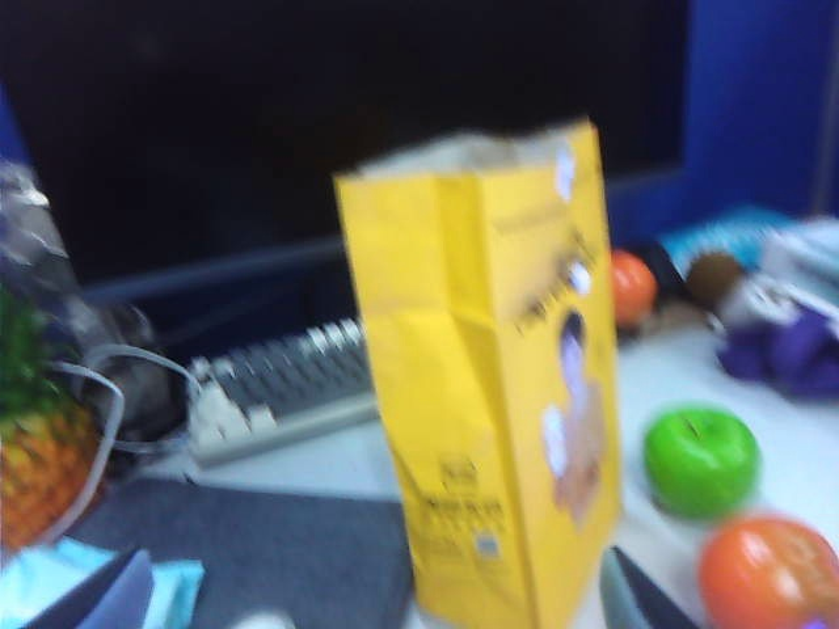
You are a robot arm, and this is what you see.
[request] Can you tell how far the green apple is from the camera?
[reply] 0.41 m.
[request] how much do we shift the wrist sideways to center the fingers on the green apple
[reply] Right 0.19 m.
